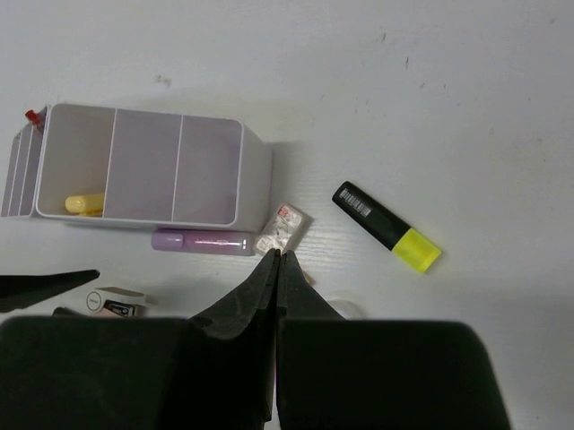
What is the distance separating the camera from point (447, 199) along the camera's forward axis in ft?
1.010

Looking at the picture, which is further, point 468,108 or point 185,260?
point 185,260

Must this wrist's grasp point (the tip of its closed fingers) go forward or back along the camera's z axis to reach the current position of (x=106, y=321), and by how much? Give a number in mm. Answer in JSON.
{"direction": "back", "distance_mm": 115}

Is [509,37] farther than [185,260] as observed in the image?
No

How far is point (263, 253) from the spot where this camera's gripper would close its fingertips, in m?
0.193

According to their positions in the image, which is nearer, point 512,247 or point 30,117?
point 512,247

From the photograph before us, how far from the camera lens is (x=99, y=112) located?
296mm

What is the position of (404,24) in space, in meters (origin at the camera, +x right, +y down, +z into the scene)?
(0.108, -0.184, 0.342)

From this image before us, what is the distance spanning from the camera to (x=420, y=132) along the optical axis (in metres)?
0.323

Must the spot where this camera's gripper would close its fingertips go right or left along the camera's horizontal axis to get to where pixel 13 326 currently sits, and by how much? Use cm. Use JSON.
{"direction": "left", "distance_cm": 2.1}

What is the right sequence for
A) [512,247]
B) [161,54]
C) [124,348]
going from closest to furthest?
1. [124,348]
2. [512,247]
3. [161,54]

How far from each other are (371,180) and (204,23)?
0.281 meters

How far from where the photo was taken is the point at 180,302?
0.378m

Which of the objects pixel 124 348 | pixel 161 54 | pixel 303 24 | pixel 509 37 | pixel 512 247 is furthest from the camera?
pixel 161 54

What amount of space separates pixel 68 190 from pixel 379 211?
0.890ft

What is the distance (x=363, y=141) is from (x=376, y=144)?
12mm

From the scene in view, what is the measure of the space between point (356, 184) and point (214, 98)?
19.3cm

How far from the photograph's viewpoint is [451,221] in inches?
11.99

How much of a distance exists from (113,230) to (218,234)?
0.153 metres

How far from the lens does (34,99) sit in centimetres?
49.7

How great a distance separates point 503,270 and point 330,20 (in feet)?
0.968

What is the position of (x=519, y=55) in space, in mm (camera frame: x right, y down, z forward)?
(197, -137, 305)

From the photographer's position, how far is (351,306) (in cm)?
32.1

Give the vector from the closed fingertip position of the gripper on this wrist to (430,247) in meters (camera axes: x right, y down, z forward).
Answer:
(0.119, 0.010, 0.144)

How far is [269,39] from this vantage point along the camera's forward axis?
0.387 m

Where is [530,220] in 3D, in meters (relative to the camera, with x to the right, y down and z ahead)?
(0.193, 0.007, 0.286)

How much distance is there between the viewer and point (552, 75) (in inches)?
11.61
